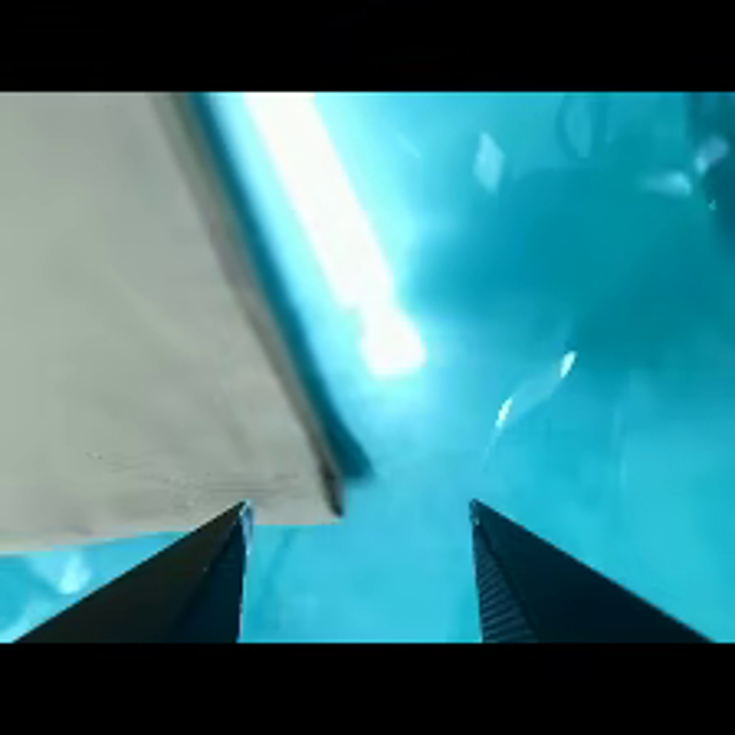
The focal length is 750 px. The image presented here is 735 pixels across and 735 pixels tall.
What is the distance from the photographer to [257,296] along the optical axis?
20.3cm

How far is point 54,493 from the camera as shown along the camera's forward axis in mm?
264

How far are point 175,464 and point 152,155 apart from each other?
9.7cm

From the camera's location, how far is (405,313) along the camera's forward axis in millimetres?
193

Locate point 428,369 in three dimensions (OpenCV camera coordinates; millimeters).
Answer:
(29, -10, 199)

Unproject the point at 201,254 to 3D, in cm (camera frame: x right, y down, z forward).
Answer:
(-3.1, -4.1, 20.1)

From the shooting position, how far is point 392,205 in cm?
18.0

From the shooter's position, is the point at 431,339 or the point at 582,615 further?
the point at 431,339

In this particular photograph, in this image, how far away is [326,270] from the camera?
194mm

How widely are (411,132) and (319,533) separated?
0.416 feet

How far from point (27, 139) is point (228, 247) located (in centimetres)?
5.9

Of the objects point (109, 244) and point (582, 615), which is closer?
point (582, 615)

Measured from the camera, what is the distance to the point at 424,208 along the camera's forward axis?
0.179 m

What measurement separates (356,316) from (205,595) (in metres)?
0.091

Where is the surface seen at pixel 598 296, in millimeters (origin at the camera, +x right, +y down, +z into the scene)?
(66, -26, 177)

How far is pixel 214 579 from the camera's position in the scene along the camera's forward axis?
0.139 m

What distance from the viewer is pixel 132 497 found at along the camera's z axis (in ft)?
0.836

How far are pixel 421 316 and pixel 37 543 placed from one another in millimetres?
174

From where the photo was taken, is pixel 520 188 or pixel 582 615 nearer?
pixel 582 615

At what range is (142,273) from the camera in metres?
0.209
